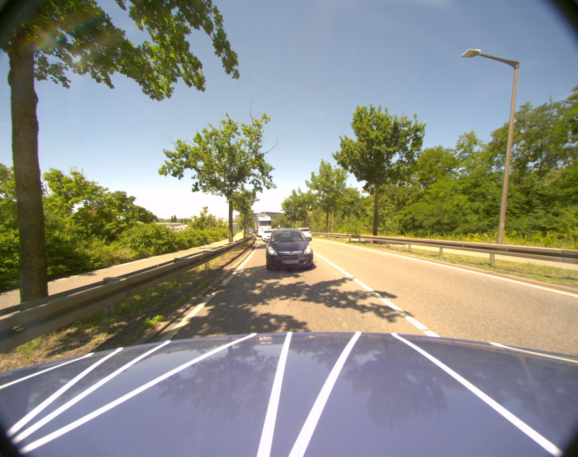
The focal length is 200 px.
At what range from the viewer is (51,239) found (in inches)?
233

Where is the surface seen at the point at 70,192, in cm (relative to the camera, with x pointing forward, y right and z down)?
(848, -918, -161)

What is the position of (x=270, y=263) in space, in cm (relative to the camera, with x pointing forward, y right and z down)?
(669, -64, 109)

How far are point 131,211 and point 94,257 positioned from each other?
12.2m

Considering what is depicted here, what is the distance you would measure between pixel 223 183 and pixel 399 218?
24.8 meters

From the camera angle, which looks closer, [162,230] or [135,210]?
[162,230]

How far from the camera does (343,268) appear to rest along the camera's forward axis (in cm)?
792

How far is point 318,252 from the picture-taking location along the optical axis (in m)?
12.7

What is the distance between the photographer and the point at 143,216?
56.3 ft

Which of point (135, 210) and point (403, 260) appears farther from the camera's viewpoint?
point (135, 210)

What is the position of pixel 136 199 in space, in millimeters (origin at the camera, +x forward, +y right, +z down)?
(18232, -13837, -2828)

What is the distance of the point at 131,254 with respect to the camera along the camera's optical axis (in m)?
8.69

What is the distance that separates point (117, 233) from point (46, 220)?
4092 mm

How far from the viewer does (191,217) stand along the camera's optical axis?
29.8 metres

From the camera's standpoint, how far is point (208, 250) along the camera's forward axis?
14.4 metres

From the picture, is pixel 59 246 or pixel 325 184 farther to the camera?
pixel 325 184

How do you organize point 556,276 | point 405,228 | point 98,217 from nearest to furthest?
point 556,276 < point 98,217 < point 405,228

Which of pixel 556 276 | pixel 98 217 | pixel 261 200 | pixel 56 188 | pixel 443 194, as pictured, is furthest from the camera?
pixel 261 200

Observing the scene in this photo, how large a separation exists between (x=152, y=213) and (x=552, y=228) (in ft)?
103

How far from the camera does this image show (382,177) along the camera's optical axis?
1478cm

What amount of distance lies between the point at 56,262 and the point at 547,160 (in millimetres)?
28836

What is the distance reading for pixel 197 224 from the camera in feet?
99.0

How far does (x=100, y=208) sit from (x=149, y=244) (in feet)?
8.72
